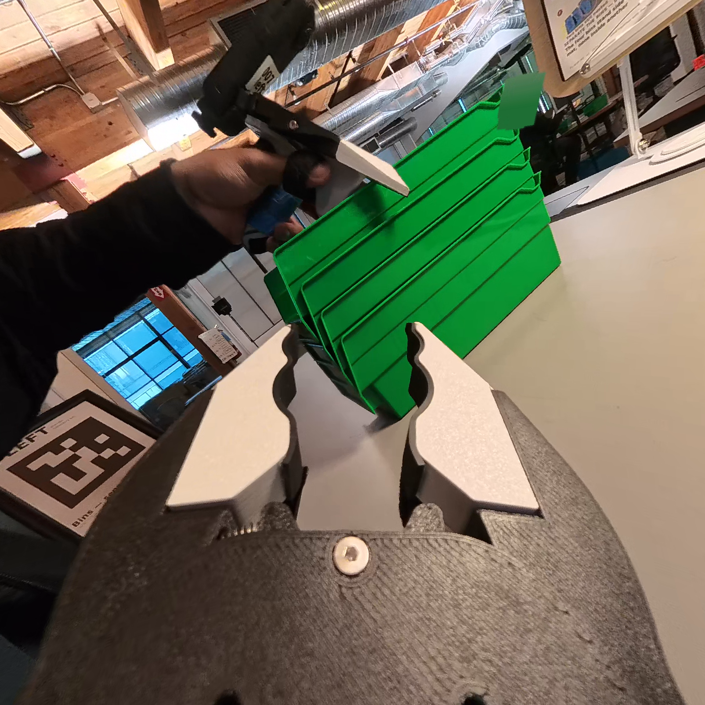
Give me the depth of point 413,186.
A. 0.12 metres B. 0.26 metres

B. 0.26 metres

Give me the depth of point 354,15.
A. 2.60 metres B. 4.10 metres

A. 2.60 metres

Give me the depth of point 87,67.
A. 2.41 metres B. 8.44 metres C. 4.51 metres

A. 2.41 metres

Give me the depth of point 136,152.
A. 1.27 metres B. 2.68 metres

B. 2.68 metres

